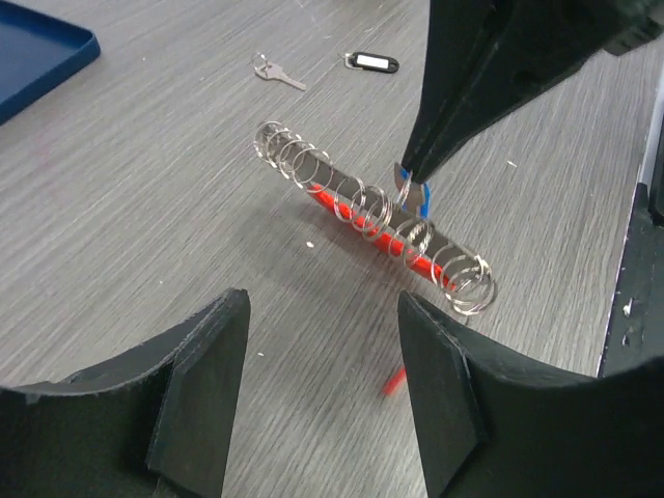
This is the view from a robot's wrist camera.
**Question:** How much left-right adjustment before the fingers are lined up with the bare silver key at (271, 72)? (Unit: meters) A rough figure will do. Digits only. Count right as positive.
**Answer:** -0.05

**Question:** Along the approach direction, how far must the gripper still advance to reach the bare silver key at (271, 72)? (Unit: meters) A rough figure will do. Digits only.
**Answer:** 0.29

